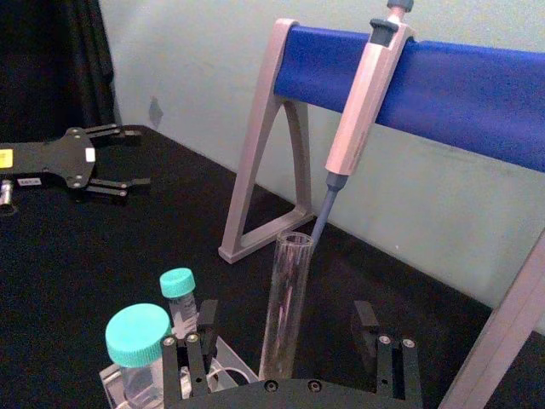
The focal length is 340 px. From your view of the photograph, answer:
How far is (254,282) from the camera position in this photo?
40.1 cm

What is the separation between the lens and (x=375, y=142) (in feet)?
1.40

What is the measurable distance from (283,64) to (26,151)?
0.889 ft

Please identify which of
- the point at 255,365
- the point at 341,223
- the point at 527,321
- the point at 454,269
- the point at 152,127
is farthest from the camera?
the point at 152,127

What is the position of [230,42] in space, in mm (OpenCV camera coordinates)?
(-66, -267, 548)

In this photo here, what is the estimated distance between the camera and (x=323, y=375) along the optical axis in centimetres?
30.7

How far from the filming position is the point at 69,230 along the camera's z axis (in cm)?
45.9

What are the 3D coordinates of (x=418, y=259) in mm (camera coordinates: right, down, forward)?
(193, 72, 436)

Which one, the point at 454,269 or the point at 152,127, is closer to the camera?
the point at 454,269

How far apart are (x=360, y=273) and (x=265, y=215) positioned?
0.580 feet

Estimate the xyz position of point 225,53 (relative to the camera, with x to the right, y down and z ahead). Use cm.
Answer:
(-7.7, -25.7, 56.6)

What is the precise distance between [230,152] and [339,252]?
30.6 centimetres

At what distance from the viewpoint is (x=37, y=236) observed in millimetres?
444

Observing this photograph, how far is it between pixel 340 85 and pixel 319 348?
0.25m

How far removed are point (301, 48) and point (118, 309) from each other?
1.058 feet

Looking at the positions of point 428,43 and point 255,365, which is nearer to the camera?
point 428,43

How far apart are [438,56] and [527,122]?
0.250ft

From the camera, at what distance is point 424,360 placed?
1.051 ft

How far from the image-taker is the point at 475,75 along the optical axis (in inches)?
9.04

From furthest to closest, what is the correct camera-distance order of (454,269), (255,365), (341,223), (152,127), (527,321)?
(152,127), (341,223), (454,269), (255,365), (527,321)

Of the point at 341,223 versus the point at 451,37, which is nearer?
the point at 451,37

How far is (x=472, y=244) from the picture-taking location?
383mm

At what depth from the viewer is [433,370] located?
0.31m
